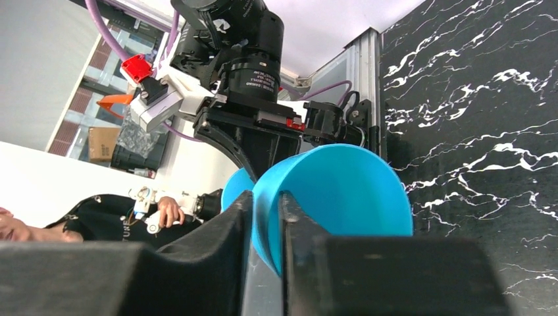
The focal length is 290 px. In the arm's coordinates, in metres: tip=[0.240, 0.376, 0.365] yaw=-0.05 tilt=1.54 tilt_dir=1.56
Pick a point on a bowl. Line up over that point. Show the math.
Bowl: at (343, 191)
Where the gripper would land: (362, 225)
Offset right in the image ≈ 0.002 m
Offset up in the image ≈ 0.020 m
Image right, in the arm's axes = (cos(yaw), sin(yaw)) = (cos(-0.05), sin(-0.05)) = (0.999, -0.050)
Image up, in the arm's axes = (-sin(yaw), cos(yaw)) = (0.050, 0.999)
Move = offset right × image right + offset up × image up = 0.002 × (0.999, -0.050) + 0.020 × (0.050, 0.999) = (0.003, 0.020) m
New position = tip + move = (0.240, 0.376) + (0.003, 0.020) = (0.243, 0.396) m
Length of the move = √(0.003² + 0.020²) = 0.02022 m
Lined up before moving (within 0.02 m)? 0.02022 ≥ 0.02, so no
